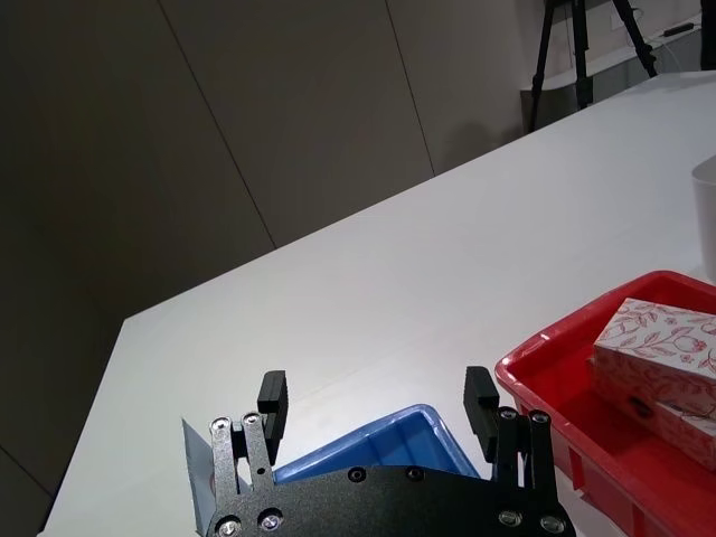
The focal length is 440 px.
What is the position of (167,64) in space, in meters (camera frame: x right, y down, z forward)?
(-0.854, -0.880, 1.944)

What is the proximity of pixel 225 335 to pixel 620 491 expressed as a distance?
1.841 feet

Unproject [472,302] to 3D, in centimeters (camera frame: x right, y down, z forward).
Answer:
(13.8, 4.9, 54.0)

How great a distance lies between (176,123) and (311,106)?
2.106ft

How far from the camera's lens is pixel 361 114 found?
2262mm

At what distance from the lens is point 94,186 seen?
2.02 metres

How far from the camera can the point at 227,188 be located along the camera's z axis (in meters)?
2.21

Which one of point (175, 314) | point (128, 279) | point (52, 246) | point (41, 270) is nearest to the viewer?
point (175, 314)

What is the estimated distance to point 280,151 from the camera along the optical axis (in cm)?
221.1

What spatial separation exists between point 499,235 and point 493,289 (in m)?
0.14

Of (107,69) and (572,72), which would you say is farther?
(572,72)

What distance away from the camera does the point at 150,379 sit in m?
0.64

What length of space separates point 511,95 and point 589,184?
6.535 feet

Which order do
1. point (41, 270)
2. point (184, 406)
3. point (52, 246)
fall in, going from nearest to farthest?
point (184, 406) < point (41, 270) < point (52, 246)

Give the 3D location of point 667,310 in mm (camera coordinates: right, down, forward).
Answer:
(228, 36, 323)

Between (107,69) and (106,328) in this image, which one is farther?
(106,328)

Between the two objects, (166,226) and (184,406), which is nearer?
(184,406)

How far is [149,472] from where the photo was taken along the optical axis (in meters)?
0.47

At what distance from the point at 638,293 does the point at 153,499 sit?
1.605ft

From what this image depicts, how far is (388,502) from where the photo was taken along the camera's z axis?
4.50 inches

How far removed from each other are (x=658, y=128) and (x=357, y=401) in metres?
0.76

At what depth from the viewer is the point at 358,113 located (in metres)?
2.26

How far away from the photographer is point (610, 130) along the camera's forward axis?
866 mm
